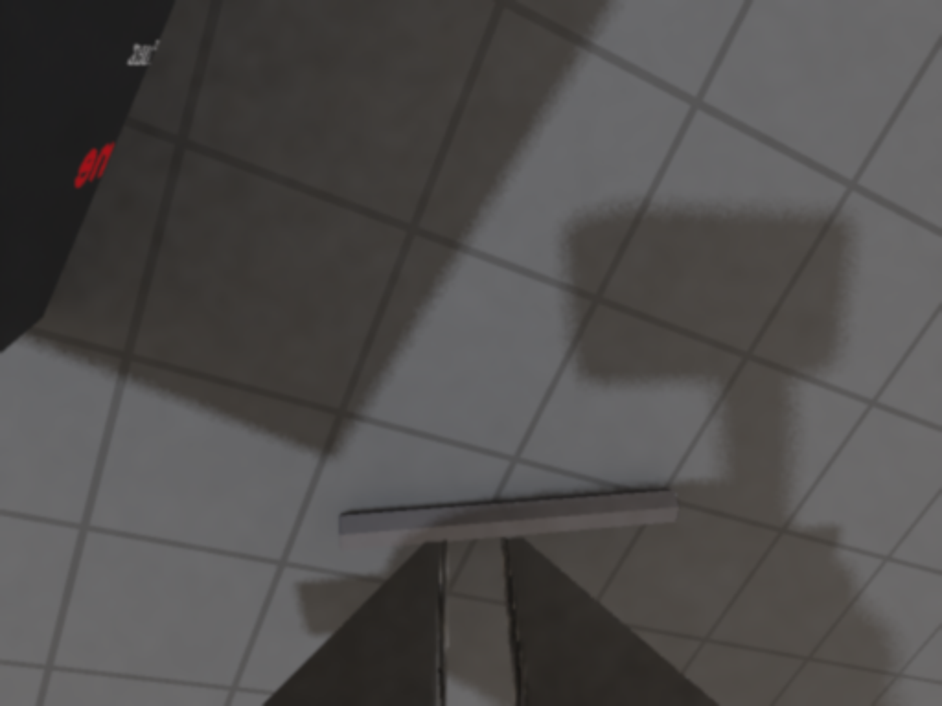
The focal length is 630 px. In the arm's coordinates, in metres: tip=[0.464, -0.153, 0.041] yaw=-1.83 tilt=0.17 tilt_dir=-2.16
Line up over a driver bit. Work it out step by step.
Driver bit: pixel (505, 517)
Where the gripper would land: (458, 494)
Error right in the image ~ 0.009 m
Error up in the image ~ -0.002 m
Image right, in the arm's axes = (cos(yaw), sin(yaw)) = (cos(-1.83), sin(-1.83)) = (-0.256, -0.967)
Image up, in the arm's axes = (-sin(yaw), cos(yaw)) = (0.967, -0.256)
Move = error right * image right + error up * image up = 0.009 * (-0.256, -0.967) + (-0.002) * (0.967, -0.256) = (-0.004, -0.008) m
Target = tip + move = (0.464, -0.153) + (-0.004, -0.008) = (0.460, -0.161) m
Length of the move = sqrt((-0.004)**2 + (-0.008)**2) = 0.009 m
Lined up already (within 0.02 m)? 0.009 < 0.02, so yes
